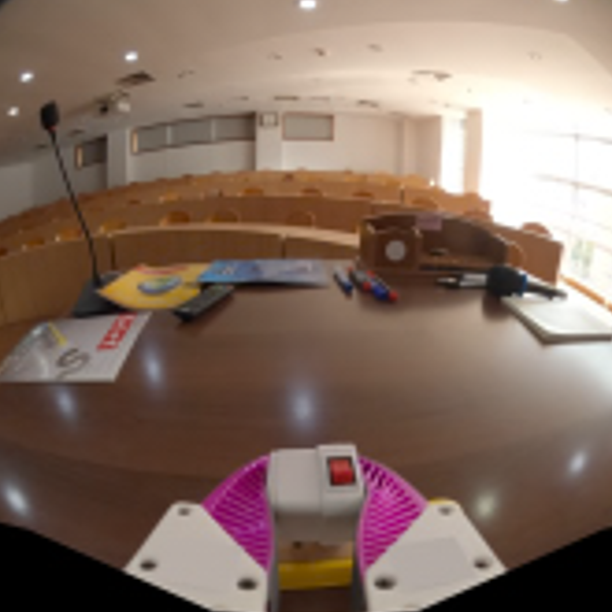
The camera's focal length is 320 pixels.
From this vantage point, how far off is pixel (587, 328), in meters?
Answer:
0.481 meters
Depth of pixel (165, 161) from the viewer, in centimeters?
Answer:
654.5 centimeters
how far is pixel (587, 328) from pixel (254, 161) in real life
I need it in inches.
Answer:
292.3 inches
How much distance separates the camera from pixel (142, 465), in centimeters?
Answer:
24.3 centimeters
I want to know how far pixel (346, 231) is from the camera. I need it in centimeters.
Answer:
312.5 centimeters
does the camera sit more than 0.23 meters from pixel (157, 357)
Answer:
yes
